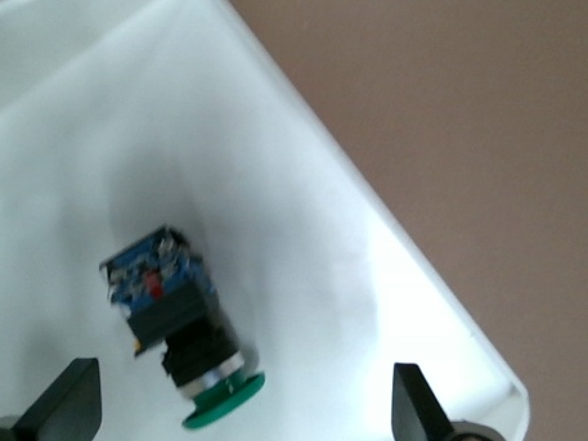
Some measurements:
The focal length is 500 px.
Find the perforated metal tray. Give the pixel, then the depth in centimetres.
I can't find the perforated metal tray in this picture.
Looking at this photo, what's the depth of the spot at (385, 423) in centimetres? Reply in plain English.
The spot at (385, 423) has a depth from the camera of 22.8 centimetres.
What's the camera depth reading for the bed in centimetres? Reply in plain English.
This image doesn't seem to have a bed in it.
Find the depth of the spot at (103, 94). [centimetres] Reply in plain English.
The camera is separated from the spot at (103, 94) by 23.8 centimetres.
